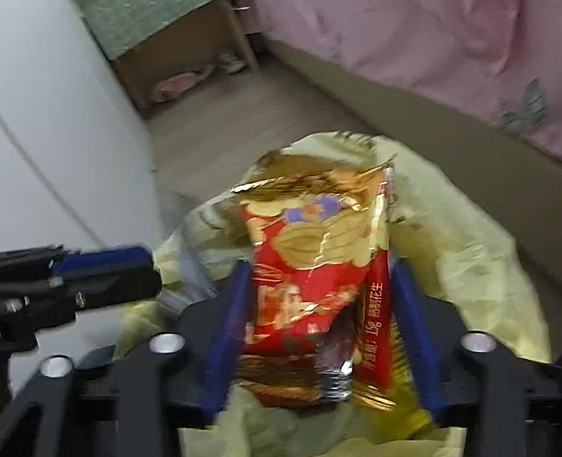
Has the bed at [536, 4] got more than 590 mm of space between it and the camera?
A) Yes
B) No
B
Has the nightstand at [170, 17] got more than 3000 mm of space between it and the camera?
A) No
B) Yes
A
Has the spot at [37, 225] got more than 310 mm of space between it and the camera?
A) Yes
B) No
A
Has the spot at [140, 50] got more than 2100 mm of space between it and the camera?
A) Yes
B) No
B
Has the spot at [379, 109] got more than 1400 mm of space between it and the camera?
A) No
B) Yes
A
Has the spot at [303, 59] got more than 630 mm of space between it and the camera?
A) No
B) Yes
B
